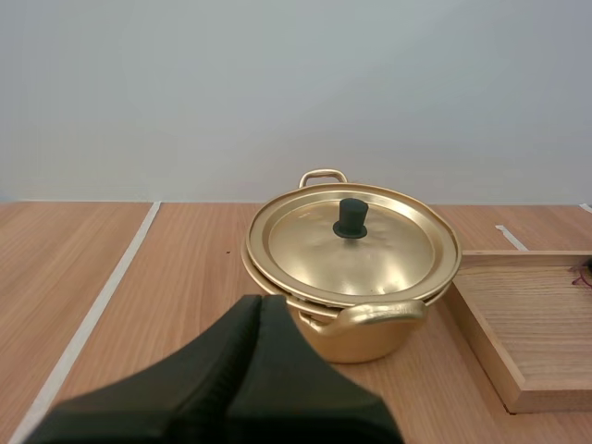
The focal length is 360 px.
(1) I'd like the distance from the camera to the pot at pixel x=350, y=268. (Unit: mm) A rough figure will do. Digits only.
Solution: 254
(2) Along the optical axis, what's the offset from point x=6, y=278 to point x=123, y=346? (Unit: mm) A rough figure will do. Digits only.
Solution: -62
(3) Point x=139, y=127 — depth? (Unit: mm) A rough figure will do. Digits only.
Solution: 429
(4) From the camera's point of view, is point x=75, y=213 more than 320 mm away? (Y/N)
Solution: Y
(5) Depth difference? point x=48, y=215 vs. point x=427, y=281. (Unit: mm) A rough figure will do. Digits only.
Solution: 198
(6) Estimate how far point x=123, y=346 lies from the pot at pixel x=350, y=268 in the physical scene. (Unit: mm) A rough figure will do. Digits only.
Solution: 185
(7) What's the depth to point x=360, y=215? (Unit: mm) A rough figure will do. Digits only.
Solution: 273
